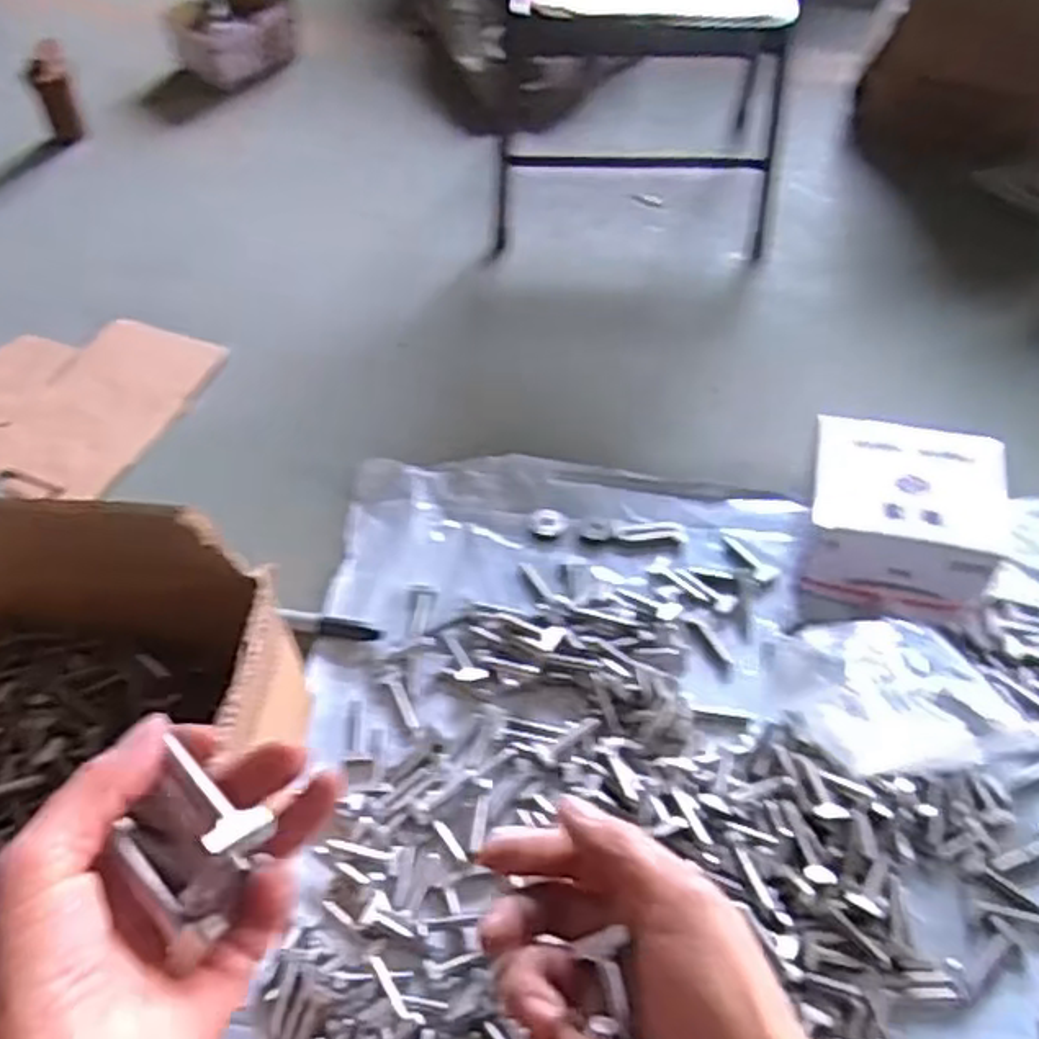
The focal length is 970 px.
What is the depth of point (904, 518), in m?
0.771
